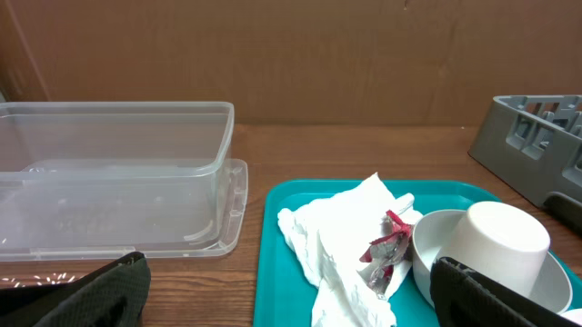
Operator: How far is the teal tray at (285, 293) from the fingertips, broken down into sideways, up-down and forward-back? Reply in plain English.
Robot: Approximately 0.006 metres left, 0.151 metres down and 0.118 metres forward.
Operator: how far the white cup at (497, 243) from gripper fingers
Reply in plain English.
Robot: 0.195 metres from the fingertips.
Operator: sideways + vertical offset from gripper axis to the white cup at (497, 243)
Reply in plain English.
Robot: The in-plane displacement from the gripper axis to the white cup at (497, 243) amounts to 0.151 metres right and 0.075 metres down.
